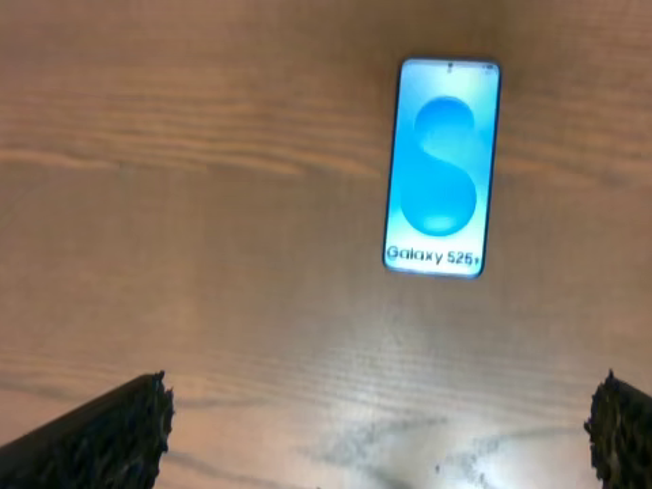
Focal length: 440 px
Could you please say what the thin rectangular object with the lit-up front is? It appears to be a smartphone, or a display model of one.
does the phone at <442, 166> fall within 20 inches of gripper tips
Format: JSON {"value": true}
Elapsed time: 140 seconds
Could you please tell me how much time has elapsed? 140 seconds
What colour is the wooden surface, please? Brown
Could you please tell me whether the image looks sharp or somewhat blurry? The image looks somewhat blurry, with soft detail in the wood grain.
